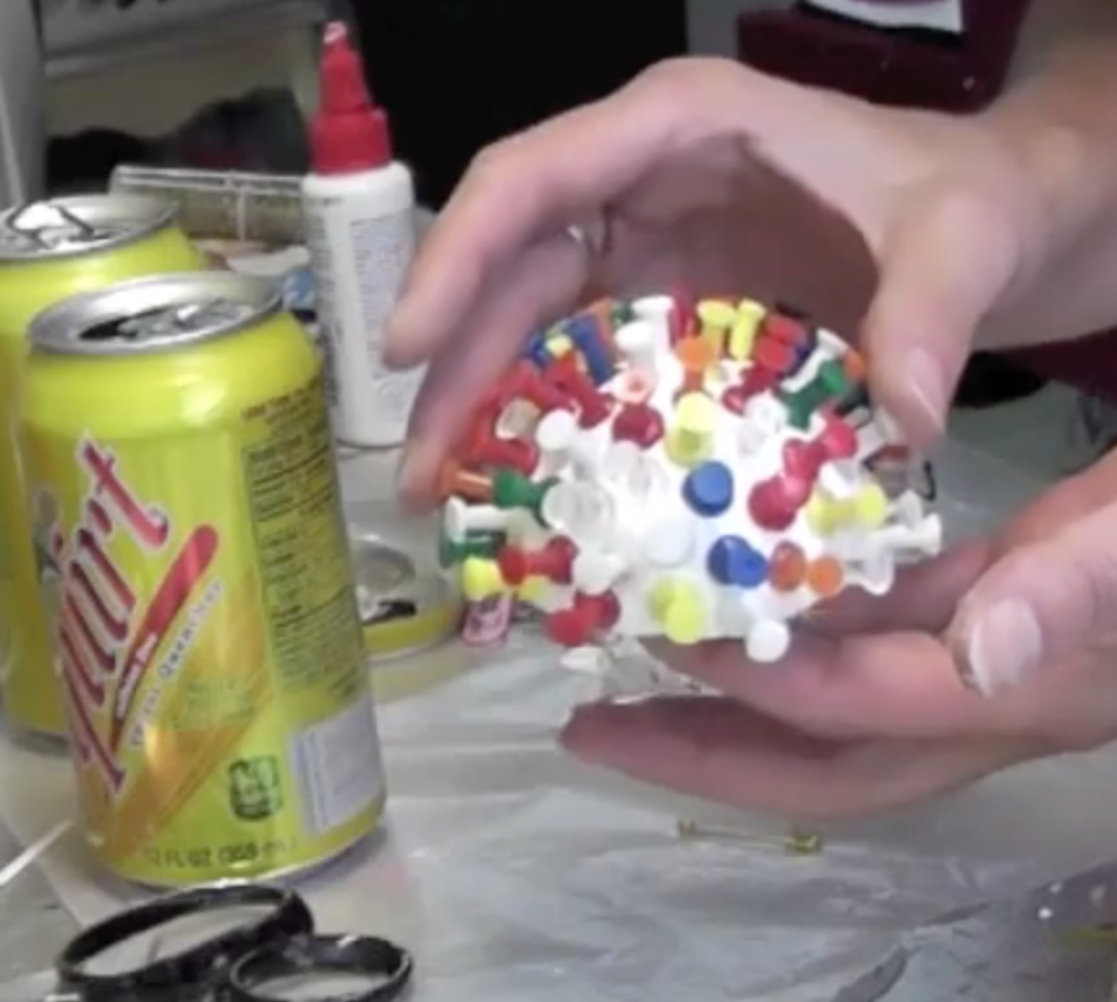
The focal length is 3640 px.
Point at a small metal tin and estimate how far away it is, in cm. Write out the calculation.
Pixel: (400, 602)
Edge pixels: (355, 539), (432, 646)
Span in pixels = sqrt((432 - 355)^2 + (646 - 539)^2) = 132 px
True span ≈ 3.4 cm
Depth = focal length * true span / span in pixels = 3640 * 3.4 / 132 = 93.8 cm
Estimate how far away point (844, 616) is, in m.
0.788
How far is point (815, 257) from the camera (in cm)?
83.4
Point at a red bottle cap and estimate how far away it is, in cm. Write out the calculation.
Pixel: (347, 113)
Edge pixels: (336, 21), (353, 173)
Span in pixels = sqrt((353 - 336)^2 + (173 - 21)^2) = 153 px
True span ≈ 4.4 cm
Depth = focal length * true span / span in pixels = 3640 * 4.4 / 153 = 104.7 cm
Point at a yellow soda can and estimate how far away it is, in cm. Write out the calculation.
Pixel: (198, 580)
Edge pixels: (151, 281), (245, 873)
Span in pixels = sqrt((245 - 151)^2 + (873 - 281)^2) = 599 px
True span ≈ 13.2 cm
Depth = focal length * true span / span in pixels = 3640 * 13.2 / 599 = 80.2 cm
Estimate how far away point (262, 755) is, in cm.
80.8
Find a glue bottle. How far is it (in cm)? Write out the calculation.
Pixel: (357, 250)
Edge pixels: (338, 22), (369, 446)
Span in pixels = sqrt((369 - 338)^2 + (446 - 22)^2) = 425 px
True span ≈ 12.2 cm
Depth = focal length * true span / span in pixels = 3640 * 12.2 / 425 = 104.5 cm
